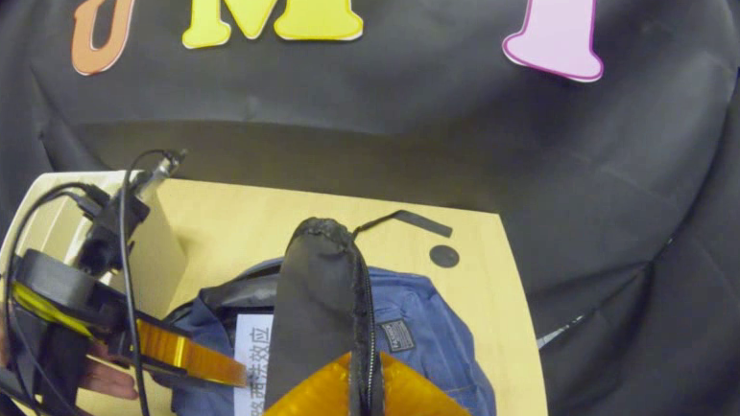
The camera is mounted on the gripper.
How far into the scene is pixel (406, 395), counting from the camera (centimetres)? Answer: 9.5
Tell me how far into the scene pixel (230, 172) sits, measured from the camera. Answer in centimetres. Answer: 67.6
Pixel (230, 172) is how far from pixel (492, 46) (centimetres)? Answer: 59.9
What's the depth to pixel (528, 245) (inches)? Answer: 25.3
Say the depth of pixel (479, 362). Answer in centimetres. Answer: 37.9
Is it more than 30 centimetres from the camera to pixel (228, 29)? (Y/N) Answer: Y
